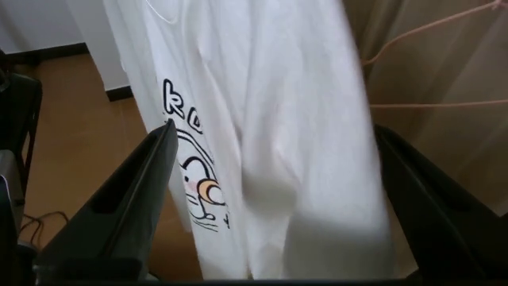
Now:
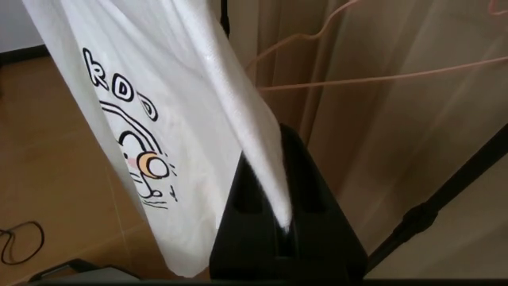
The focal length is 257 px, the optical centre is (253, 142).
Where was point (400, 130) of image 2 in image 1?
[436, 156]
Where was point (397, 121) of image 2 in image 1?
[433, 147]
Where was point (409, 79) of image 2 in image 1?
[451, 106]
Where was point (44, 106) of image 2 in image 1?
[76, 101]
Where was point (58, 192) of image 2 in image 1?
[84, 185]
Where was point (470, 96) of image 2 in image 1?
out of view
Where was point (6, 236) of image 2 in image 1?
[36, 223]
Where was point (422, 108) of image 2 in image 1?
[462, 136]
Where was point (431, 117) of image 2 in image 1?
[471, 146]
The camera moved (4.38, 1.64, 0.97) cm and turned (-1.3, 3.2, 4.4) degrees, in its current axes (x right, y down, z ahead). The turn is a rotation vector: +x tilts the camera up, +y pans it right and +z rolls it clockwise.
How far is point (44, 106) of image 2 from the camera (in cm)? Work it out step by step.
In image 1: (76, 101)
Lens distortion: too large to triangulate
Depth by eye: about 168.1 cm
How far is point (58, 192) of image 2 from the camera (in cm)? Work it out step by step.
In image 1: (84, 185)
Lens distortion: small
Corrected for the turn = (84, 185) rotated by (1.3, -3.2, -4.4) degrees = (67, 194)
Shift in x = 67 - 58 = 9 px, too small to triangulate
Depth by eye: about 125.7 cm
